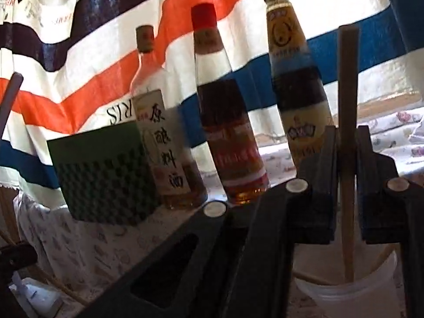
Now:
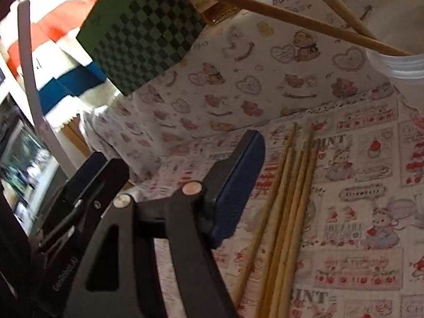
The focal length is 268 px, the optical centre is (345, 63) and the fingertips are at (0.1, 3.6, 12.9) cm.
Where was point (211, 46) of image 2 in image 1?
[164, 226]
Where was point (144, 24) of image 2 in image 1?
[112, 181]
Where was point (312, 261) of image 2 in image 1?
out of view
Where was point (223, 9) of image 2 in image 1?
[181, 201]
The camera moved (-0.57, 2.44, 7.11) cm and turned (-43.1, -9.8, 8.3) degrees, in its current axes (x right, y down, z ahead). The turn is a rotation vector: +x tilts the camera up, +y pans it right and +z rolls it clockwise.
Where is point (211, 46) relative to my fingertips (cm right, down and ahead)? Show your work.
Same point in image 1: (164, 226)
Lens distortion: too large to triangulate
Depth by eye ≈ 28.4 cm
Right of the camera ≈ -15.7 cm
Down from the camera ≈ -2.0 cm
From the fingertips = (right, down, depth) - fingertips = (-15.7, -2.0, 28.4) - (0.1, 3.6, 12.9) = (-15.8, -5.6, 15.5) cm
Between the fingers? no
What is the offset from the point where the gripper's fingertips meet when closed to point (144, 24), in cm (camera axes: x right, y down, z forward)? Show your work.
Same point in image 1: (112, 181)
Lens distortion: too large to triangulate
Depth by eye ≈ 23.6 cm
Right of the camera ≈ -22.6 cm
Down from the camera ≈ -4.4 cm
From the fingertips = (right, down, depth) - fingertips = (-22.6, -4.4, 23.6) - (0.1, 3.6, 12.9) = (-22.7, -8.0, 10.7) cm
Between the fingers? no
